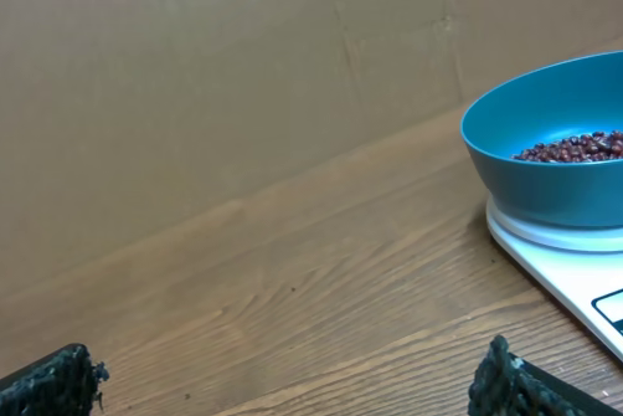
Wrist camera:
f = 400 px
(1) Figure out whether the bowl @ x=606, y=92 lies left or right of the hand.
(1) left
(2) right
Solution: 2
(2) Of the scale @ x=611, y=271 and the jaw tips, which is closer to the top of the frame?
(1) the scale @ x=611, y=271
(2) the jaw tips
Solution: 1
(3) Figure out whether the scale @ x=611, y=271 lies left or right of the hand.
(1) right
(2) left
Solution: 1
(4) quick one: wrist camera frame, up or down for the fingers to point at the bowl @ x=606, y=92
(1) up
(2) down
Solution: 1
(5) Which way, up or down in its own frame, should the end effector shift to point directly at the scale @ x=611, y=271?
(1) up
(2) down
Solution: 2
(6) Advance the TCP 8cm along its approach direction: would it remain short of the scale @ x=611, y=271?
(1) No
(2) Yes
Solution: 2
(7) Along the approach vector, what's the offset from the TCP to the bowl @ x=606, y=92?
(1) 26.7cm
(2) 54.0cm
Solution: 1
